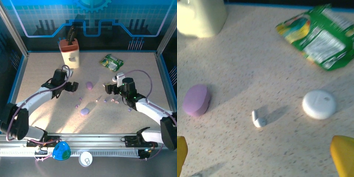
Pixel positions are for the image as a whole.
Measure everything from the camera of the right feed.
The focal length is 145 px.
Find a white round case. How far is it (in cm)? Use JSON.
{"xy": [319, 104], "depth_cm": 21.8}
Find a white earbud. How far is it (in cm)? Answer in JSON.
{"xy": [259, 119], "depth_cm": 22.9}
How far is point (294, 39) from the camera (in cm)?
30.7
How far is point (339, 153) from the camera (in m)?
0.084
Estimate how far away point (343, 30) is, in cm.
27.5
